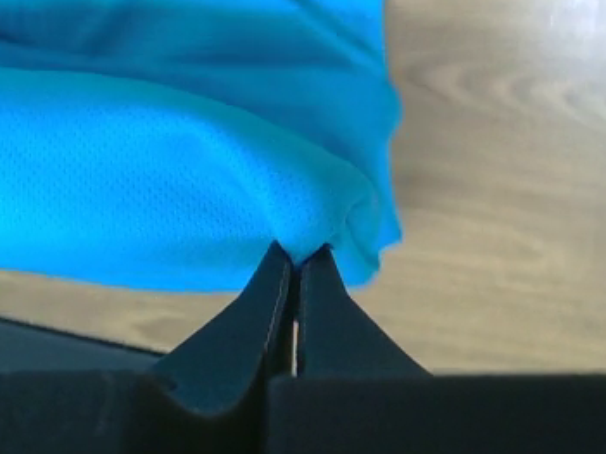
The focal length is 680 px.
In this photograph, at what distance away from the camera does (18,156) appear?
145mm

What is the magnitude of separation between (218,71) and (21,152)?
4.74 inches

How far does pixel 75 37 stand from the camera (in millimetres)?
262

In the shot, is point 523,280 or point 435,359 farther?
point 435,359

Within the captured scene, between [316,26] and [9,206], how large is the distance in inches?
5.26

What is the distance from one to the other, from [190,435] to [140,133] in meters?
0.104

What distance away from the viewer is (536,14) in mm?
230

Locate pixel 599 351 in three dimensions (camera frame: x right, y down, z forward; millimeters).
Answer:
(139, 58, 318)

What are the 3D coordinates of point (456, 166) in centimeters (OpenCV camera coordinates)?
(6.3, -2.5, 27.4)

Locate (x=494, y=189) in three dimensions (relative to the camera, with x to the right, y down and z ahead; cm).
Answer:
(7.9, -1.6, 27.7)

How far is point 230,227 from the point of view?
14.6 centimetres

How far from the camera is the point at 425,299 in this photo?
321mm

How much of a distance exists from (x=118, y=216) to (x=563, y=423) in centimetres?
12.7

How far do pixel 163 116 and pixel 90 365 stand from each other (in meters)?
0.295

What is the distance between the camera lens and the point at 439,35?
0.242 metres

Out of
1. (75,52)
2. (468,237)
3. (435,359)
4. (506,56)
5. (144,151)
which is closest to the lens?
(144,151)

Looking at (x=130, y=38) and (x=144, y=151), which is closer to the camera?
(x=144, y=151)

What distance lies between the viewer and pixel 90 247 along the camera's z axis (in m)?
0.153

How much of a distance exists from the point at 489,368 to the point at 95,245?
0.791 ft

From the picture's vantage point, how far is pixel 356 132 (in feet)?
0.826

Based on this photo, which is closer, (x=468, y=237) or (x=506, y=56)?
(x=506, y=56)

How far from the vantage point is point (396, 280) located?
0.316 metres

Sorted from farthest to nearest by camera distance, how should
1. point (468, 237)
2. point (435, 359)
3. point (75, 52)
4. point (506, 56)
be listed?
point (435, 359), point (468, 237), point (75, 52), point (506, 56)
